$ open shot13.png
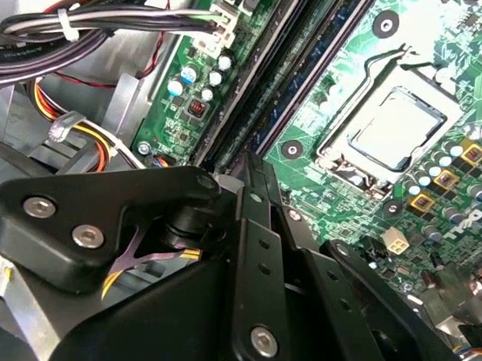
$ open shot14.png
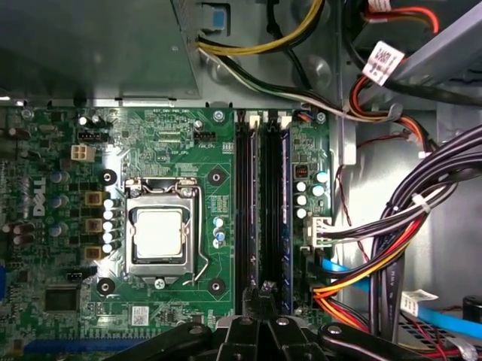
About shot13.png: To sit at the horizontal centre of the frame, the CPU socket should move left.
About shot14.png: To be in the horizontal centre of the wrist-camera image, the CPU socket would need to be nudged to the right.
